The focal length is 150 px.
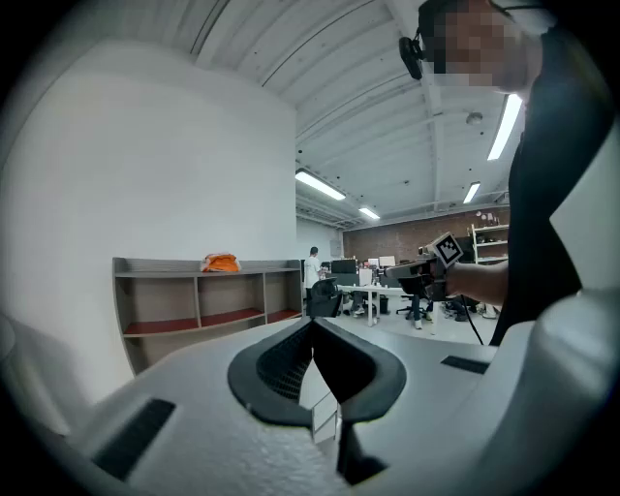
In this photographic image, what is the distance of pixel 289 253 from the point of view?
1.01 metres

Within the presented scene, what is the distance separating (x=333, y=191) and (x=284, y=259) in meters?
1.86

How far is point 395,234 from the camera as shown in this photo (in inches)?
179.37

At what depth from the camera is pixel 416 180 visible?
2.69 m

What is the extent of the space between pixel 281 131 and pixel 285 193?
0.60 metres

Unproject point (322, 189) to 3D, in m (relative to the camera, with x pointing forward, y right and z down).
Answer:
(2.334, 0.215, -0.924)

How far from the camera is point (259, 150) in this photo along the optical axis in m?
0.90

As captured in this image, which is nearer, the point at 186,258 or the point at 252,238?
the point at 186,258

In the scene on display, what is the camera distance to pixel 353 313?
311.7 centimetres

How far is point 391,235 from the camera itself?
4.62 meters

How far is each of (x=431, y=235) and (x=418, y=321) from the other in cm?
314.8

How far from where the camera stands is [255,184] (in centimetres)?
86.2

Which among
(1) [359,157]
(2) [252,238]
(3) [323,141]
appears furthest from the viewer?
(1) [359,157]

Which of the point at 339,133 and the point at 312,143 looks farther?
the point at 312,143

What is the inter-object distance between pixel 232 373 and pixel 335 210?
4.50m

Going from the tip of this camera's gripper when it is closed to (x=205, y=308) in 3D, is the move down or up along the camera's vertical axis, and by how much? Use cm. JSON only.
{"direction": "down", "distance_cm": 25.3}

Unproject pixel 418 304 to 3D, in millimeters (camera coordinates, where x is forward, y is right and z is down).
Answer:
(2244, 2040, 1109)

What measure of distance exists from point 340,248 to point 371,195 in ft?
7.75

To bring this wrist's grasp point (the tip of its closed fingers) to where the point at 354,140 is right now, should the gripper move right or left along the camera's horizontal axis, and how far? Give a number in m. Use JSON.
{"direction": "right", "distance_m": 0.635}

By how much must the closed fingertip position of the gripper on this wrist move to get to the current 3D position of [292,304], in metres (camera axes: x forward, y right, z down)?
(0.820, -0.121, 0.343)

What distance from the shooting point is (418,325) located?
2109 mm

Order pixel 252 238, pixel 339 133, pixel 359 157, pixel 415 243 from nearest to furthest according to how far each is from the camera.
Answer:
1. pixel 252 238
2. pixel 339 133
3. pixel 359 157
4. pixel 415 243

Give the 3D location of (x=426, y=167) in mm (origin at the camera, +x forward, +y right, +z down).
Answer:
(2167, 2250, -1496)

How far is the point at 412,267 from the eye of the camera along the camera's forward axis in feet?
1.04

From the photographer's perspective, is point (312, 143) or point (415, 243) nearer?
point (312, 143)

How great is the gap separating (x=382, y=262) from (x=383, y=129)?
412.9 centimetres

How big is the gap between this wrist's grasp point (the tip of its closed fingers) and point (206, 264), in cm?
64.4
